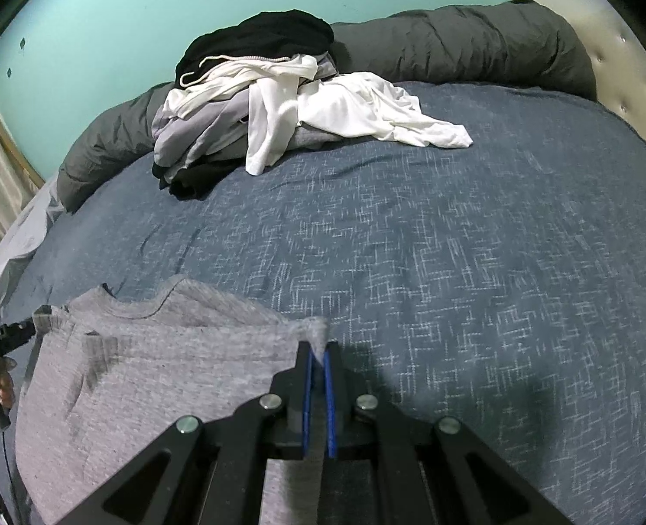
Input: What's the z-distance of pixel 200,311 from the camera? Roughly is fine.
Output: 18 cm
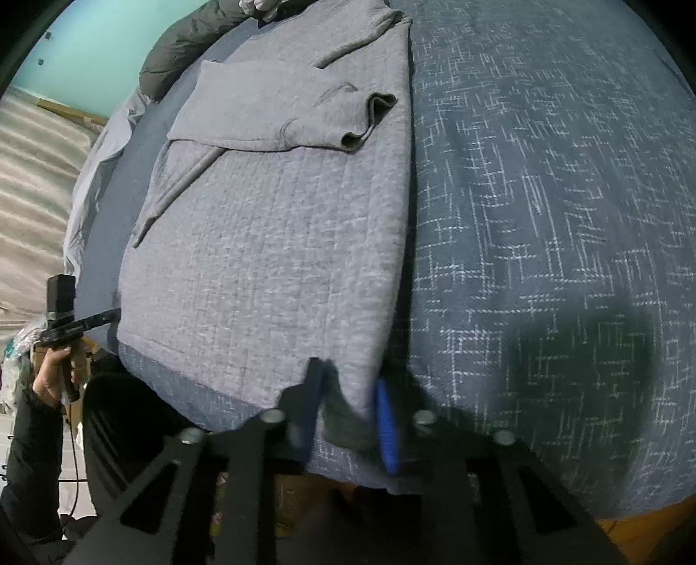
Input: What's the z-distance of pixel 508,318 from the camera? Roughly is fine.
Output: 9 cm
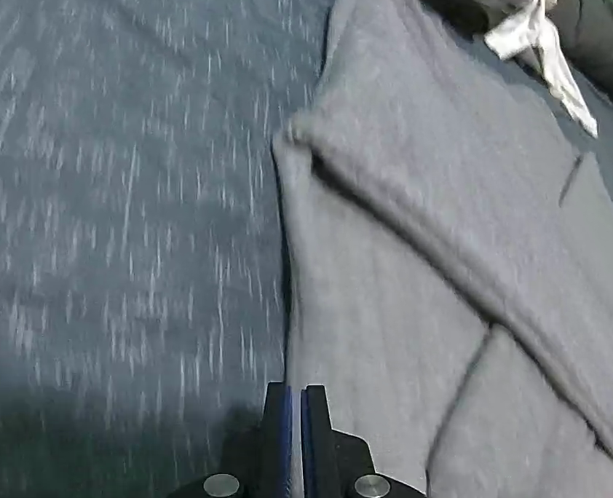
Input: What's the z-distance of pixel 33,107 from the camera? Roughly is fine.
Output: 14 cm
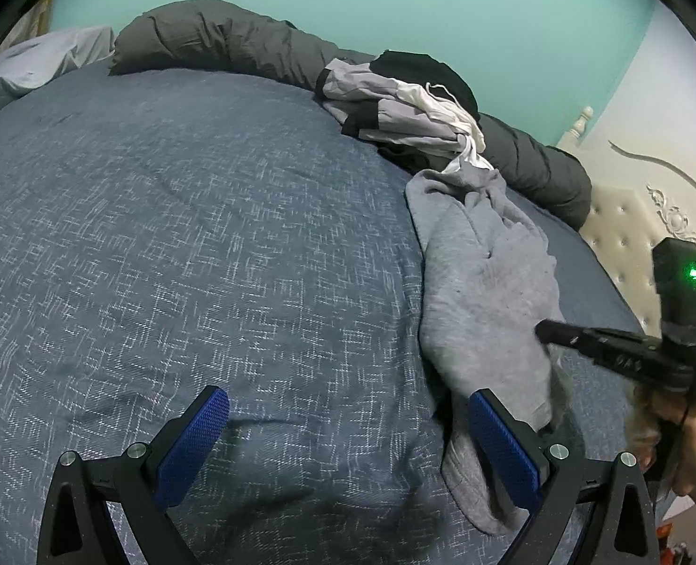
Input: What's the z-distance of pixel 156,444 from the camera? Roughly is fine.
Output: 6 cm
